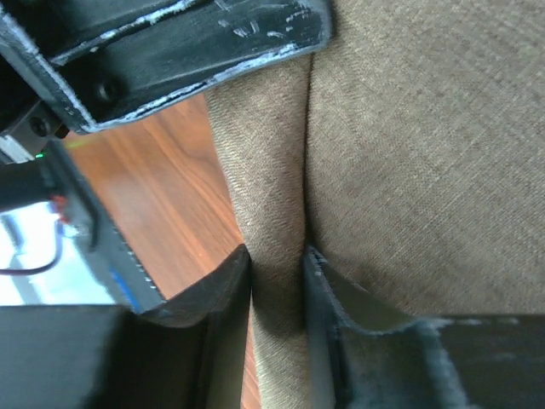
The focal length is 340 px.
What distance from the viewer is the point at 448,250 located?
0.111m

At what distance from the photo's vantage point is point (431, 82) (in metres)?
0.098

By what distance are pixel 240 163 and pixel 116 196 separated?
0.203m

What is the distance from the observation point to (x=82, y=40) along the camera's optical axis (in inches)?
3.72

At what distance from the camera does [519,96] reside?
0.086m

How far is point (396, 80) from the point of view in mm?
103

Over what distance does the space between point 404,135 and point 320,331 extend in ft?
0.219

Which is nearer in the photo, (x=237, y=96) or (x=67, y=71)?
(x=67, y=71)

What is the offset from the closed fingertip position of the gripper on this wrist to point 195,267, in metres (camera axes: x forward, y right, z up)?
(0.085, -0.057, -0.023)

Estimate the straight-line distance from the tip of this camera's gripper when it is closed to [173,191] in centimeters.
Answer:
10.2

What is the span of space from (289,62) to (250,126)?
0.026 m

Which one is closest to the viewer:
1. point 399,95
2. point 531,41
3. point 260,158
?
point 531,41

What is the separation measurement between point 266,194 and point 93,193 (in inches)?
10.24

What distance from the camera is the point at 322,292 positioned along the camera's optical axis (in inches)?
3.50

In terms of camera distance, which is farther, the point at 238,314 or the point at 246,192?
the point at 246,192

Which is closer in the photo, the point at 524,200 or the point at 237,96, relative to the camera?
the point at 524,200

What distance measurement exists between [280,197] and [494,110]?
7.2cm

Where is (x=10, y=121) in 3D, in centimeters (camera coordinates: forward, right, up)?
(9.5, -7.7, 2.5)

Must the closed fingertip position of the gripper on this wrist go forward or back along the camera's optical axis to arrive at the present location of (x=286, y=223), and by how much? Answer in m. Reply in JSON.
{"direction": "back", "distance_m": 0.020}

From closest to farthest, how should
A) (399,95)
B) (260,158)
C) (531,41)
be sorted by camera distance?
(531,41)
(399,95)
(260,158)

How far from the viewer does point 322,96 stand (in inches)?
4.77

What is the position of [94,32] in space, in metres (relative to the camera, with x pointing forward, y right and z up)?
(0.095, -0.053, 0.051)

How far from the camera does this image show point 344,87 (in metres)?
0.115

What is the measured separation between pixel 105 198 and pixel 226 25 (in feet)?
0.840

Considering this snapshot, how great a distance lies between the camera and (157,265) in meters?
0.276

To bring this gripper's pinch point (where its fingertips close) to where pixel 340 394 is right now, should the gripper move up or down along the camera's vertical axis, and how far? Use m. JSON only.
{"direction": "down", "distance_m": 0.018}

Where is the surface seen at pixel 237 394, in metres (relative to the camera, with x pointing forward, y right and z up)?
(0.093, -0.012, -0.052)
